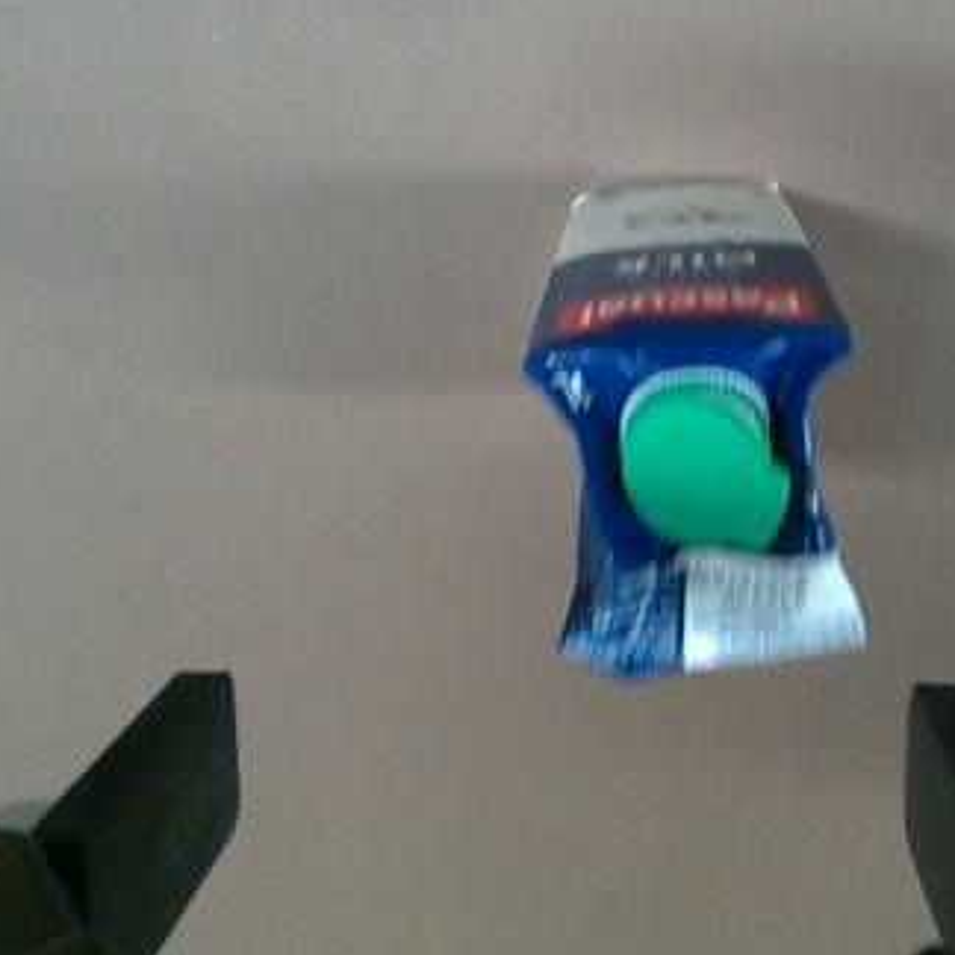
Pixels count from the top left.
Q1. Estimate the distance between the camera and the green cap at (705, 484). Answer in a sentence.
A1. That's 0.223 meters.

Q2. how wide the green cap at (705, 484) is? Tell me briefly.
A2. About 0.029 meters.

